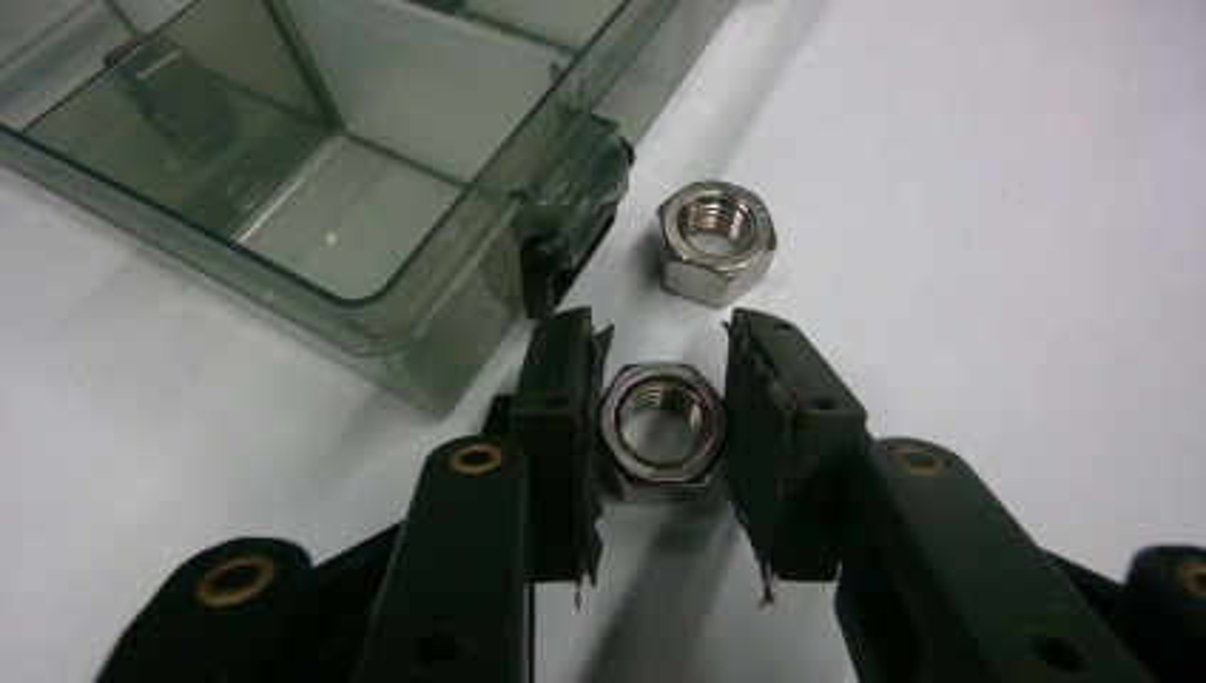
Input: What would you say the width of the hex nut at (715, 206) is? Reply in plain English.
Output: Looks like 2.1 cm.
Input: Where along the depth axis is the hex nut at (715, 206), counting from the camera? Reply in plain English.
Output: Around 12.1 cm.
